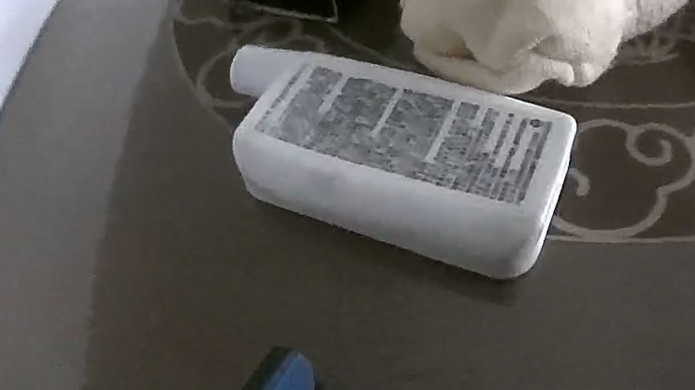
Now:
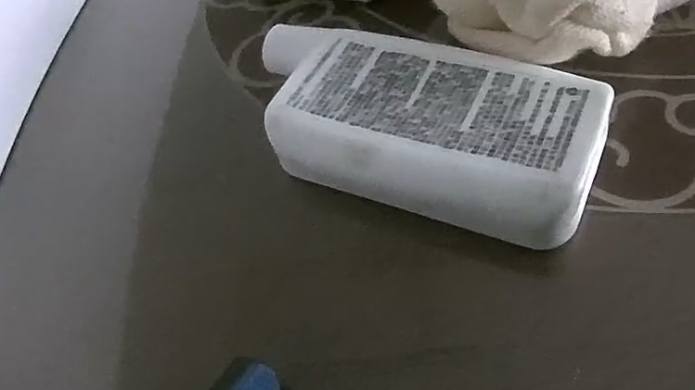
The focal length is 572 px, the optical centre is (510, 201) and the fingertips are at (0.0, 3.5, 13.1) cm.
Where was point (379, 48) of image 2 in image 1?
[346, 74]
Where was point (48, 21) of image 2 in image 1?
[16, 29]
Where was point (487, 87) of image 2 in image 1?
[452, 118]
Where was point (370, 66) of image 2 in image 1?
[337, 92]
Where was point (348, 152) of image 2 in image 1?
[314, 179]
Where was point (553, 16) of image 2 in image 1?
[518, 48]
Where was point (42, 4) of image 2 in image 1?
[10, 11]
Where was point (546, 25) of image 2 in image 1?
[512, 57]
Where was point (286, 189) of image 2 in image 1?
[251, 213]
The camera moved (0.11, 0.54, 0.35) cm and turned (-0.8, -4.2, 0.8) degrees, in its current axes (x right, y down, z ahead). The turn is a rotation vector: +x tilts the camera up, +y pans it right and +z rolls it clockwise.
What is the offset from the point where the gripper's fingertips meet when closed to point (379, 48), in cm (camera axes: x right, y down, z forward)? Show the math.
In image 1: (346, 74)
Lens distortion: small
Without the rotation = (346, 74) rotated by (0.8, 4.2, -0.8) degrees = (388, 70)
Parallax in y = 70 - 48 = 22 px
Pixels from centre = 70 - 201 = -131 px
Depth = (focal length * move down - pixels from centre * move ahead) / parallax = (572 * 0.54 - (-131) * 0.35) / 22 = (308.88 - (-45.85)) / 22 = 354.73 / 22 = 16.1 cm
Right of the camera ≈ -3.9 cm
Down from the camera ≈ -4.5 cm
From the fingertips = (right, down, depth) - fingertips = (-3.9, -4.5, 16.1) - (0.0, 3.5, 13.1) = (-3.9, -8.0, 3.0) cm
Would closing now pinch that exact spot? no
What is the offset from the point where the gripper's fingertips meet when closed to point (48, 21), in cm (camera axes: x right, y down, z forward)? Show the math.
In image 1: (16, 29)
Lens distortion: too large to triangulate
Depth by eye ≈ 18.9 cm
Right of the camera ≈ -21.3 cm
Down from the camera ≈ -8.3 cm
From the fingertips = (right, down, depth) - fingertips = (-21.3, -8.3, 18.9) - (0.0, 3.5, 13.1) = (-21.3, -11.8, 5.8) cm
Would closing now pinch that exact spot? no
